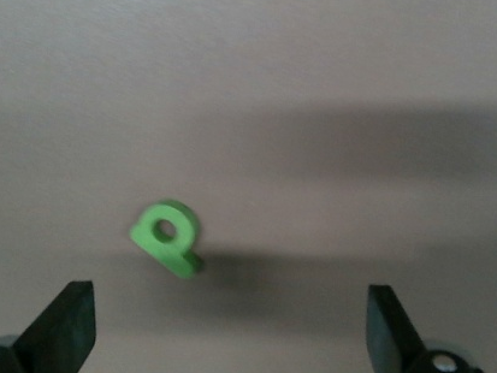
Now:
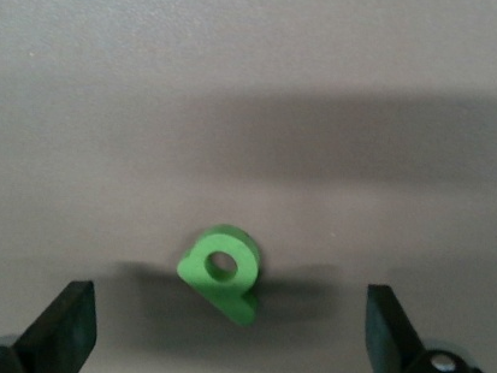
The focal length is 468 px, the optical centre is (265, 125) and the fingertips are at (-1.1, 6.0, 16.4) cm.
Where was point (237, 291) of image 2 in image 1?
[178, 251]
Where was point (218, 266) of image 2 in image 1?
[162, 231]
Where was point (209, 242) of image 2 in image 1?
[154, 212]
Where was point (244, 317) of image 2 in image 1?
[184, 271]
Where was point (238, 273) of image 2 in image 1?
[178, 236]
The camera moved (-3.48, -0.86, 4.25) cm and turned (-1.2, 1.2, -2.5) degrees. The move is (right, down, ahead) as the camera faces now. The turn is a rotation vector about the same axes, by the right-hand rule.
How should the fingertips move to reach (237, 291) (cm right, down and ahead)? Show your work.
Match in image 1: (178, 251)
Lens distortion: small
With the camera's turn undone = (178, 251) rotated by (1.2, -1.2, 2.5) degrees = (163, 237)
Parallax in x = 163 - 237 = -74 px
Pixels from centre = 163 - 265 = -102 px
Depth = (focal length * move right - pixels from centre * move ahead) / parallax = (468 * (-3.48) - (-102) * 4.25) / (-74) = (-1628.64 - (-433.5)) / (-74) = -1195.14 / (-74) = 16.2 cm
Right of the camera = (x - centre x) * depth / focal length = (237 - 265) * 16.2 / 468 = -1.0 cm
Down from the camera = (y - centre y) * depth / focal length = (291 - 125) * 16.2 / 468 = 5.7 cm
Offset = (right, down, depth) - fingertips = (-1.0, 5.7, 16.2) - (-1.1, 6.0, 16.4) = (0.1, -0.3, -0.2) cm
If I closed now, would that point be between the fingertips? yes
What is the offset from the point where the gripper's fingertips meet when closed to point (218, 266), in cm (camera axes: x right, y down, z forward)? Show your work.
Match in image 1: (162, 231)
Lens distortion: small
With the camera's turn undone = (162, 231) rotated by (1.2, -1.2, 2.5) degrees = (148, 216)
Parallax in x = 148 - 218 = -70 px
Pixels from centre = 148 - 265 = -117 px
Depth = (focal length * move right - pixels from centre * move ahead) / parallax = (468 * (-3.48) - (-117) * 4.25) / (-70) = (-1628.64 - (-497.25)) / (-70) = -1131.39 / (-70) = 16.2 cm
Right of the camera = (x - centre x) * depth / focal length = (218 - 265) * 16.2 / 468 = -1.6 cm
Down from the camera = (y - centre y) * depth / focal length = (266 - 125) * 16.2 / 468 = 4.9 cm
Offset = (right, down, depth) - fingertips = (-1.6, 4.9, 16.2) - (-1.1, 6.0, 16.4) = (-0.5, -1.1, -0.2) cm
If I closed now, would that point be between the fingertips? maybe
